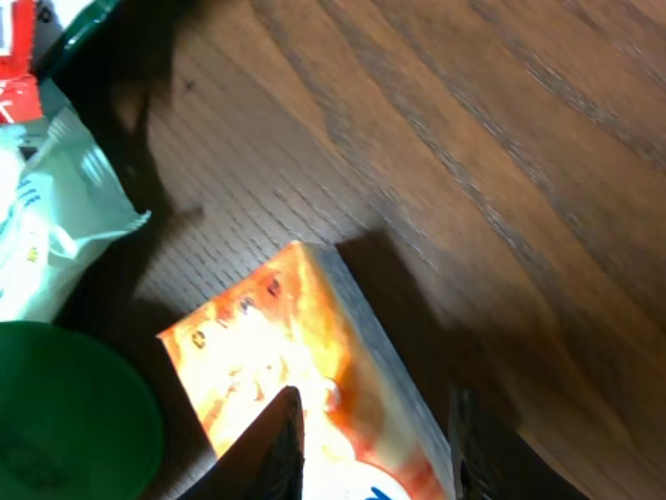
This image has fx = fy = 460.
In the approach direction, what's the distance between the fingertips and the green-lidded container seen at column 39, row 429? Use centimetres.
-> 1.7 cm
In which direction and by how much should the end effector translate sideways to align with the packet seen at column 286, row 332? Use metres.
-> left by 0.018 m
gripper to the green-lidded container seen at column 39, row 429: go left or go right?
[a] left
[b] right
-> [a]
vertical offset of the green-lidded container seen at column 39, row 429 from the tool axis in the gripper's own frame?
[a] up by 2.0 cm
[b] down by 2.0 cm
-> [b]
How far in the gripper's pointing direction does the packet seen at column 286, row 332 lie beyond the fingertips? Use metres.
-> 0.019 m
